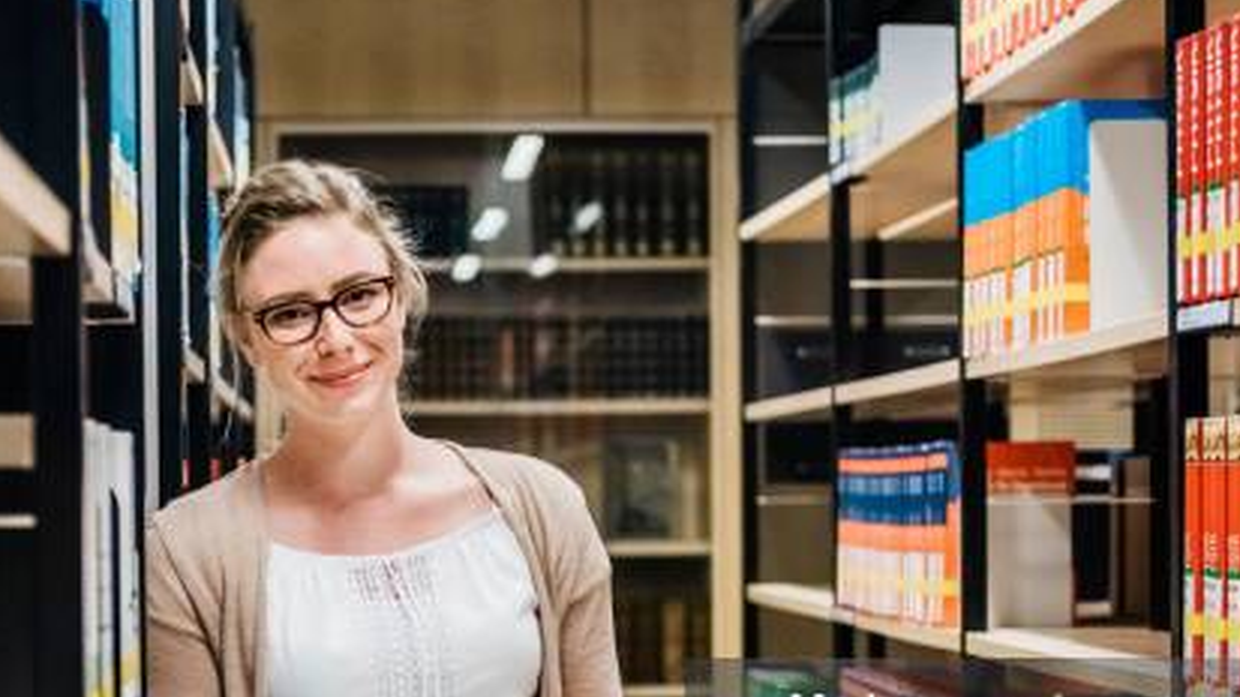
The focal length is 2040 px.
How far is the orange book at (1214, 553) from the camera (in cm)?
229.1
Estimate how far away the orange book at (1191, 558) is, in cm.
234.8
